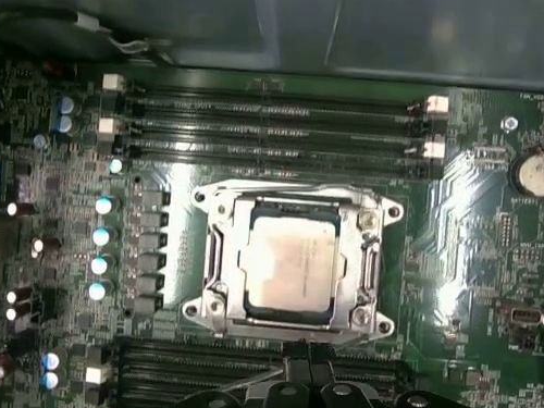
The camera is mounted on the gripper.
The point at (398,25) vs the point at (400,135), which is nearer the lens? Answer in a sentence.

That's the point at (398,25).

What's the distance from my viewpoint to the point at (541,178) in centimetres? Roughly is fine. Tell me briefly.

About 20 centimetres.

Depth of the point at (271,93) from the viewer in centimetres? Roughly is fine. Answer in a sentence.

I'd estimate 21 centimetres.

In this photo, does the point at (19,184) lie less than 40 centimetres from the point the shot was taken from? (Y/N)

Y.

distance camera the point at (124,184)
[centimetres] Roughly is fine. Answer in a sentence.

I'd estimate 22 centimetres.

